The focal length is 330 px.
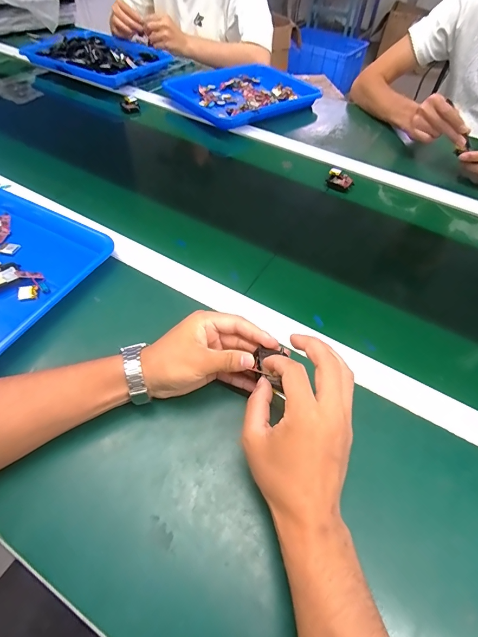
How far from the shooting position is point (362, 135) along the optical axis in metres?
0.736

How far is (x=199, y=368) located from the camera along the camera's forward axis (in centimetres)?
30.4

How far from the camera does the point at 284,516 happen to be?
9.54 inches

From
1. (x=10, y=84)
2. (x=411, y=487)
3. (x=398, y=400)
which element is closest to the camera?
(x=411, y=487)

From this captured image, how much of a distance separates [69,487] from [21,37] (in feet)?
4.254

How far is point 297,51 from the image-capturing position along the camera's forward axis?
2.118 metres

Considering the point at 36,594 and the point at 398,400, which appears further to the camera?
the point at 36,594

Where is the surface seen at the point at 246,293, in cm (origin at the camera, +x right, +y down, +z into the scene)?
(1.1, -3.4, 44.7)

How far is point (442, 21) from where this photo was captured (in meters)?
0.701

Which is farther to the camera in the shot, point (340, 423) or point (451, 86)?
point (451, 86)

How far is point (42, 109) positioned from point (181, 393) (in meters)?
1.009

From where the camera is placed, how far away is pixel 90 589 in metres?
0.262

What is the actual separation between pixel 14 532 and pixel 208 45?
1.096 metres

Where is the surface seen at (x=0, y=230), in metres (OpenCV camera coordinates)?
(-0.340, -0.126, 0.471)

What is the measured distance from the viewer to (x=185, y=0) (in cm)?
91.7

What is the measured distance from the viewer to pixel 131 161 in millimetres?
1100

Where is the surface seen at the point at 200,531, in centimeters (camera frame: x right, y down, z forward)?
(-3.3, 18.4, 28.5)

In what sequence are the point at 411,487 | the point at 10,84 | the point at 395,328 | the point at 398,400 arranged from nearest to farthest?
the point at 411,487
the point at 398,400
the point at 395,328
the point at 10,84

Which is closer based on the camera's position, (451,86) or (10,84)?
(451,86)

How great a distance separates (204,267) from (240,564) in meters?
0.349

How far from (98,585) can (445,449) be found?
0.340m

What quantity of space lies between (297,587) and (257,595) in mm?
58

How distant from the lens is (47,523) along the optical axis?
28.6 centimetres
